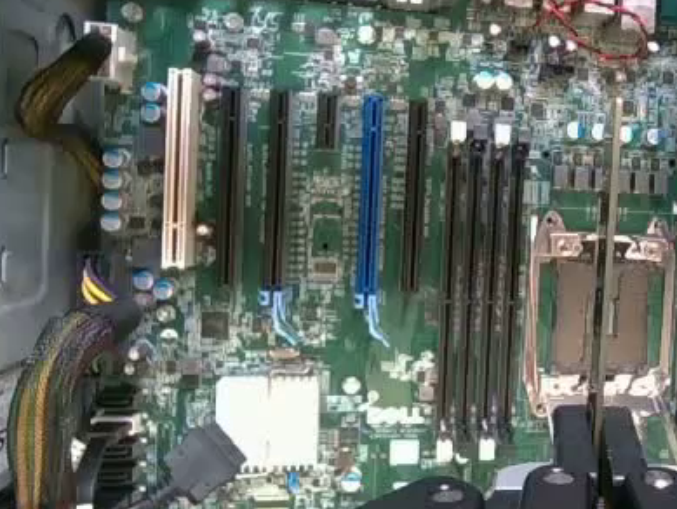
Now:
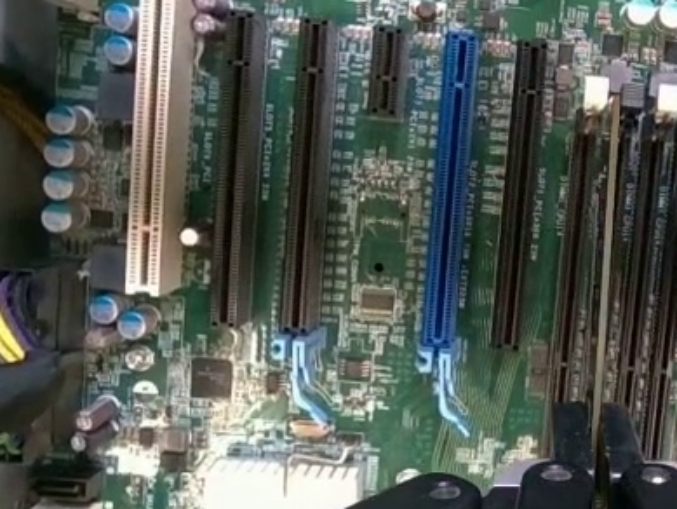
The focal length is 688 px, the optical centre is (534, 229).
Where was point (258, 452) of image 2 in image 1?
[248, 372]
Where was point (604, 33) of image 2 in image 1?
[464, 93]
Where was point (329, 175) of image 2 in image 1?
[291, 188]
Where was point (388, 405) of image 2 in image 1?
[335, 336]
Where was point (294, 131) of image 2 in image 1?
[268, 160]
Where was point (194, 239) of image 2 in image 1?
[205, 231]
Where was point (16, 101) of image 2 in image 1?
[84, 148]
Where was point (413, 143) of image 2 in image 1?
[345, 166]
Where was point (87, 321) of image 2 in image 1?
[132, 289]
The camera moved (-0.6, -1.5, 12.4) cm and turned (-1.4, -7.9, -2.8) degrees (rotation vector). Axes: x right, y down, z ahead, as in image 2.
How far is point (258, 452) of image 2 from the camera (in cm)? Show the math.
Same point in image 1: (248, 372)
Lens distortion: small
With the camera's turn undone = (248, 372) rotated by (1.4, 7.9, 2.8) degrees = (349, 337)
Disparity in y = 337 − 452 = -115 px
Pixels from centre = 337 − 229 = 108 px
Depth = (focal length × move down − pixels from centre × move ahead) ÷ disparity = (688 × (-1.5) − 108 × 12.4) ÷ (-115) = (-1032 − 1339.2) ÷ (-115) = -2371.2 ÷ (-115) = 20.6 cm
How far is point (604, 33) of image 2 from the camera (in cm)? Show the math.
Same point in image 1: (464, 93)
Lens distortion: small
With the camera's turn undone = (464, 93) rotated by (1.4, 7.9, 2.8) degrees = (566, 75)
Disparity in y = 75 − 33 = 42 px
Pixels from centre = 75 − 229 = -154 px
Depth = (focal length × move down − pixels from centre × move ahead) ÷ disparity = (688 × (-1.5) − (-154) × 12.4) ÷ 42 = (-1032 − (-1909.6)) ÷ 42 = 877.6 ÷ 42 = 20.9 cm
